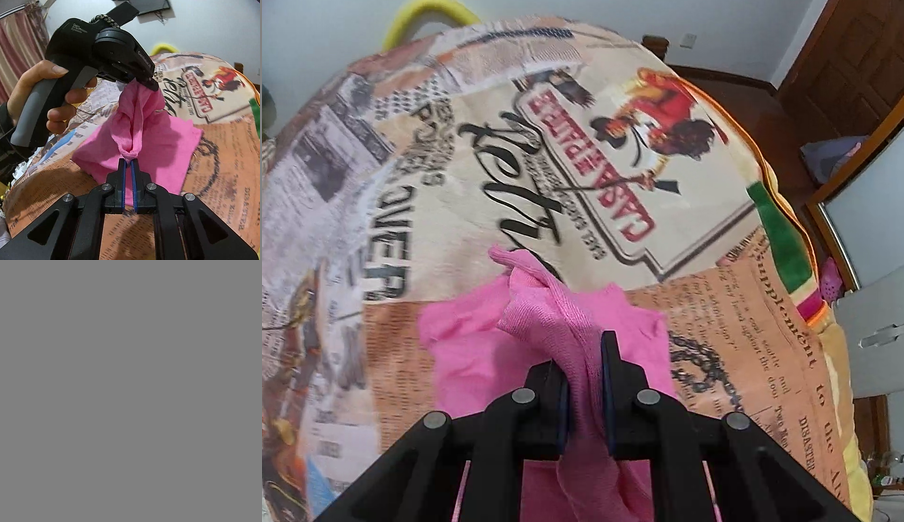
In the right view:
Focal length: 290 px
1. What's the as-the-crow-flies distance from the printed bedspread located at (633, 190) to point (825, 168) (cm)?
about 143.9 cm
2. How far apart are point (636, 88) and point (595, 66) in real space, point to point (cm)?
about 7.4 cm
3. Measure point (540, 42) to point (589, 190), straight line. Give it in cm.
about 29.2 cm
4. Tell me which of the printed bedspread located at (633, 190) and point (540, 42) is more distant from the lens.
point (540, 42)
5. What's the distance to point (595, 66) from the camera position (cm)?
about 36.5 cm
